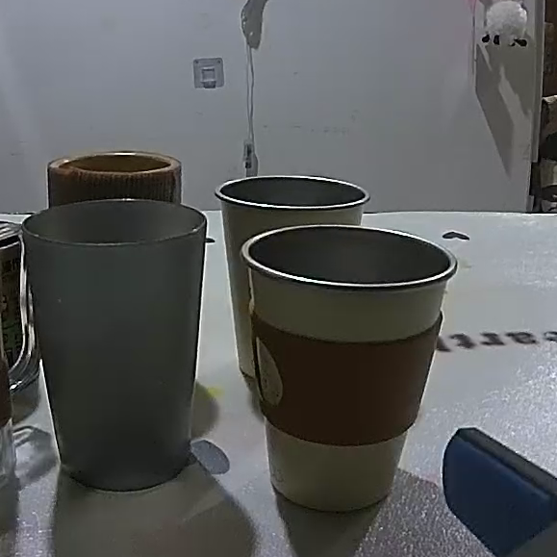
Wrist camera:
Prompt: Looking at this picture, how long is the plain metal cup @ (x=343, y=300)? Round it. Reply in plain English.
Response: 12 cm or so.

Prompt: Between the plain metal cup @ (x=343, y=300) and the brown cup @ (x=82, y=174), which is further from where the shot was taken? Reply in plain English.
Response: The brown cup, it's more distant.

Prompt: The dark grey tumbler @ (x=113, y=269) width? Round it. Reply in plain English.
Response: Around 6 cm, I'd say.

Prompt: Check whether the width of the plain metal cup @ (x=343, y=300) is under 3 cm. Write 1 for yes and 0 for no.
Response: 0

Prompt: Compute the real length of the dark grey tumbler @ (x=113, y=269). Round it. Reply in plain English.
Response: Maybe 13 cm.

Prompt: Give the depth of the dark grey tumbler @ (x=113, y=269) relative to the camera. Round it. Reply in plain English.
Response: It's roughly 26 cm from the lens.

